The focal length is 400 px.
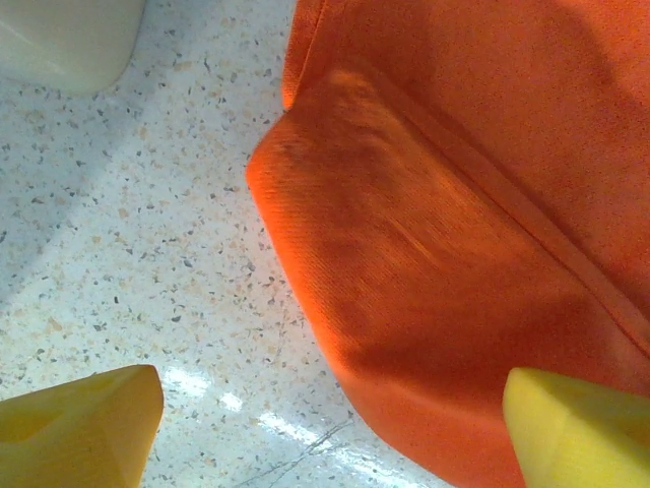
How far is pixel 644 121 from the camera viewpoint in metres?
0.161

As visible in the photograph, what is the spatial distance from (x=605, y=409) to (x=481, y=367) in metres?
0.087

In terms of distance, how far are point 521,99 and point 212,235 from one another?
14.4 centimetres

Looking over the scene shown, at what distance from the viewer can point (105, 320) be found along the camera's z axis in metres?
0.178

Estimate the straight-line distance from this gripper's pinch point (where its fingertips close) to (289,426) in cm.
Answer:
10.3

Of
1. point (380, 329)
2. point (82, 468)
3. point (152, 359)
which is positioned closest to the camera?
point (82, 468)

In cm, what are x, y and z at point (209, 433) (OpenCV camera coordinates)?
(-5.4, 8.8, 18.2)

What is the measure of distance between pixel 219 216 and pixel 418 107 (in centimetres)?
9.6

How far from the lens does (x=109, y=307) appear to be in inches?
7.00

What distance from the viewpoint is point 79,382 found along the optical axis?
81 millimetres

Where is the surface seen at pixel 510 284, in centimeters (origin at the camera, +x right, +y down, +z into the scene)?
(7.5, 1.6, 15.9)

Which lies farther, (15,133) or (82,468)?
(15,133)

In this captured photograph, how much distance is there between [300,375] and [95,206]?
118 millimetres

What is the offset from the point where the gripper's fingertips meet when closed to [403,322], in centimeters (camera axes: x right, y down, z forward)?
(2.9, -0.4, 6.0)

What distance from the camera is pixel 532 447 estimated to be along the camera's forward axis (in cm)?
8.1

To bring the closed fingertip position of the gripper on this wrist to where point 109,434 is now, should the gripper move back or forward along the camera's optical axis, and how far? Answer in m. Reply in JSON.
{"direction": "back", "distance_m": 0.019}

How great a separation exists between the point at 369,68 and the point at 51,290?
17.0cm

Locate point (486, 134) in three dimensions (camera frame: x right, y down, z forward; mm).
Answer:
(68, -46, 165)

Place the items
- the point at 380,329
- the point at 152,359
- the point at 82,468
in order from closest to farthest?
the point at 82,468 → the point at 380,329 → the point at 152,359

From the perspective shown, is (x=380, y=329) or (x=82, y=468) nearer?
(x=82, y=468)

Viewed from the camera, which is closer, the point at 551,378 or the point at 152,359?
the point at 551,378

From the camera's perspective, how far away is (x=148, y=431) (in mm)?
89

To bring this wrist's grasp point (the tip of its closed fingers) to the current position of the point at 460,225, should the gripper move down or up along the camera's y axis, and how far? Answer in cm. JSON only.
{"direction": "up", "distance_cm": 4.1}

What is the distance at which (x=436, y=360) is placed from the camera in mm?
152

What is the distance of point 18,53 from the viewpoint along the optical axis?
0.127 metres

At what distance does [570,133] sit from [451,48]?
0.201 feet

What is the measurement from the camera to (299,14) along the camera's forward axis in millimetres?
163
